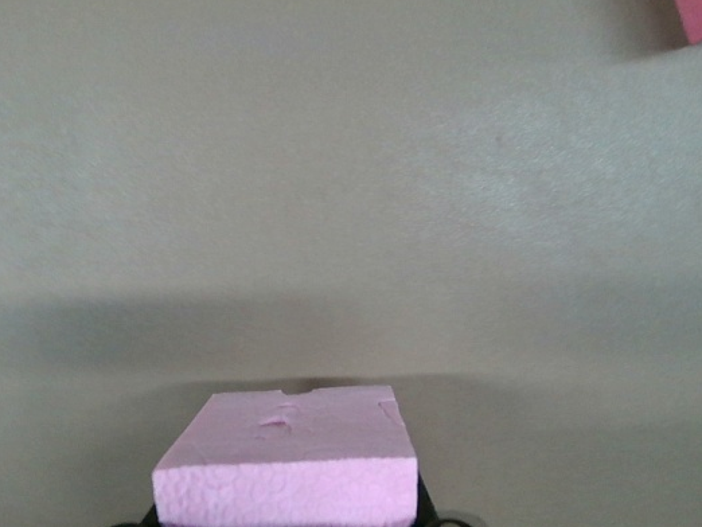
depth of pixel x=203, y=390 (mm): 215
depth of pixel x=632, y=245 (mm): 213
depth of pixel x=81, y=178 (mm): 215
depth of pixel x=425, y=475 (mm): 216
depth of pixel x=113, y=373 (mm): 216
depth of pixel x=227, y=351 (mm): 214
